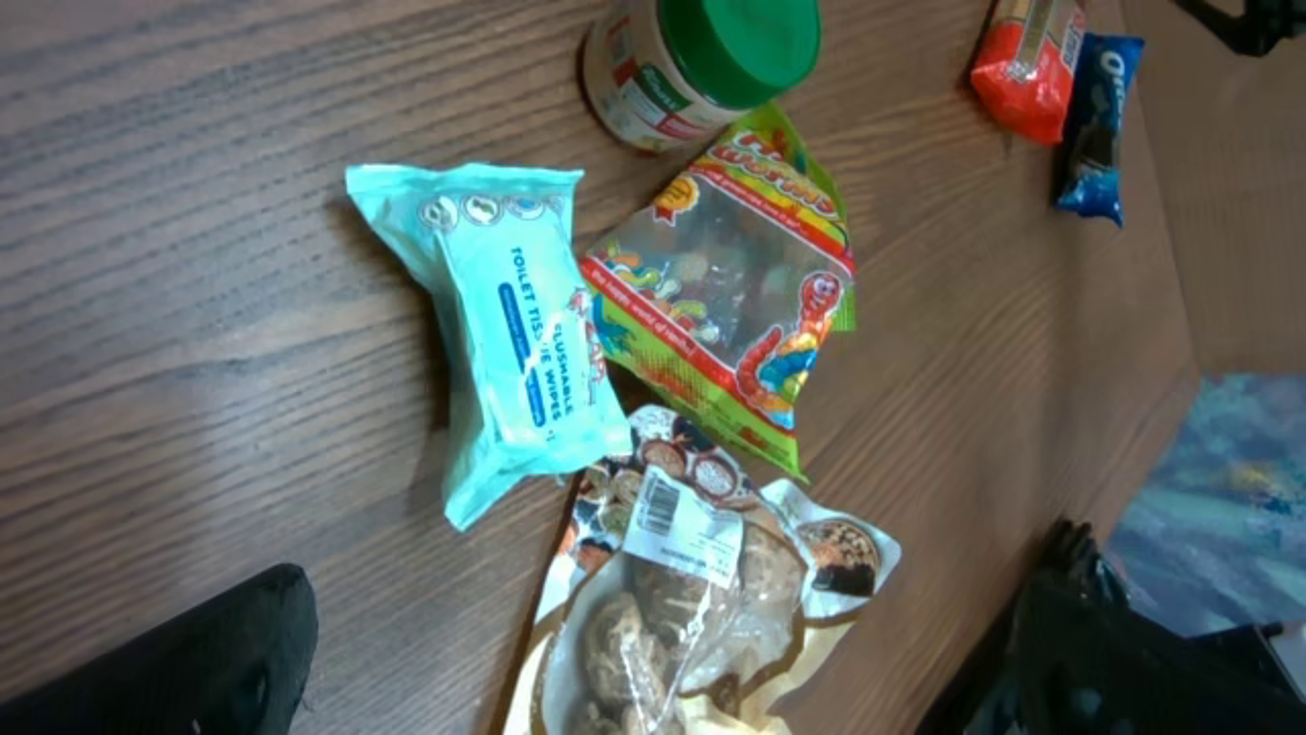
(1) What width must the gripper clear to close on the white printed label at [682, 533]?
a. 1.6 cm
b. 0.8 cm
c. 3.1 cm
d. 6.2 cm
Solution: c
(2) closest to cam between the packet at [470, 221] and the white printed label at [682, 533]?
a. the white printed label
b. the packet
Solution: b
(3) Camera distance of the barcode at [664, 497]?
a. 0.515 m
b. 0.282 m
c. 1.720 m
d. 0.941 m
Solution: b
